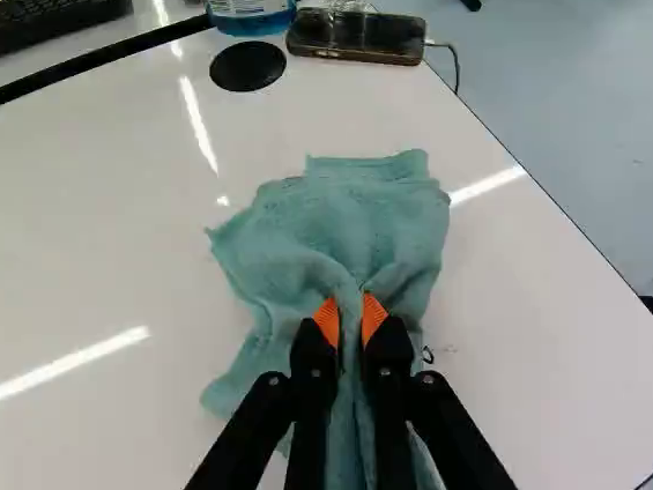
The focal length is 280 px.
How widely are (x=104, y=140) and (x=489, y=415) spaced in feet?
1.428

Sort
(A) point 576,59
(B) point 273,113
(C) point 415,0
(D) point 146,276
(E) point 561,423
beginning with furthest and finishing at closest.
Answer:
(C) point 415,0
(A) point 576,59
(B) point 273,113
(D) point 146,276
(E) point 561,423

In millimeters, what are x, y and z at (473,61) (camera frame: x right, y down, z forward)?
(813, -1013, 1514)

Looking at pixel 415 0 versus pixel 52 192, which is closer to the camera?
pixel 52 192

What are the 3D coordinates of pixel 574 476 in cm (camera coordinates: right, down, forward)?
(16.0, 14.9, 15.1)

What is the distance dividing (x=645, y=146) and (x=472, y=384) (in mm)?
1853

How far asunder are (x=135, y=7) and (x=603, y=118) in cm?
189.9

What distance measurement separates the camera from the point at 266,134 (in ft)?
0.981

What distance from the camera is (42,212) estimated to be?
277mm

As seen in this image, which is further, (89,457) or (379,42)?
(379,42)

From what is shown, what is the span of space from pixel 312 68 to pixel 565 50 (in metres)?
2.041

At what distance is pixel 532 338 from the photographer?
0.623 feet

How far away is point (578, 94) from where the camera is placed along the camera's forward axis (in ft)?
4.482

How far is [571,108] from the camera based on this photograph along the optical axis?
1.332 metres

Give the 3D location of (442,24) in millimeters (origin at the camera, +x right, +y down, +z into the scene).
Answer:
(695, -1318, 1664)

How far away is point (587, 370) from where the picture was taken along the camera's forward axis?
0.580 ft

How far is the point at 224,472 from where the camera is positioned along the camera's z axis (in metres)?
0.086

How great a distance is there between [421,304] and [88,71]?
18.86 inches

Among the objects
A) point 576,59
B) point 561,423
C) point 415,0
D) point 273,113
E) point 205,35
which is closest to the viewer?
point 561,423

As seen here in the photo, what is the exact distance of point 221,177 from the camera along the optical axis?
279mm

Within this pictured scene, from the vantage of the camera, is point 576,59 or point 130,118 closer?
point 130,118

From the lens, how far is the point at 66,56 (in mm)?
380

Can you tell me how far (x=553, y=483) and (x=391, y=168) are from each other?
0.239m
